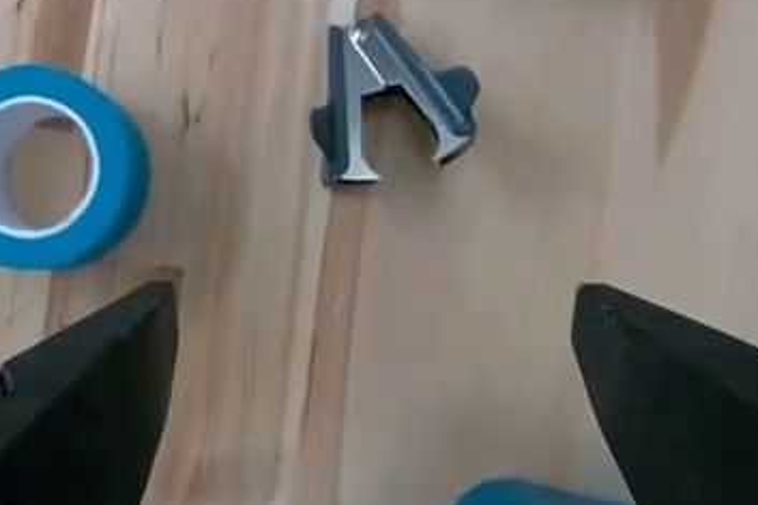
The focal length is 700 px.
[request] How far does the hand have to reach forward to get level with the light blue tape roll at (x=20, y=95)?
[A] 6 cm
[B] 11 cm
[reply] B
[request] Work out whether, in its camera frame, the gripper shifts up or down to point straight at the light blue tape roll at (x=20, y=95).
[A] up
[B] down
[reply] A
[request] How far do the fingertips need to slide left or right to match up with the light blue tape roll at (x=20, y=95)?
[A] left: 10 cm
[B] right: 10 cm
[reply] A
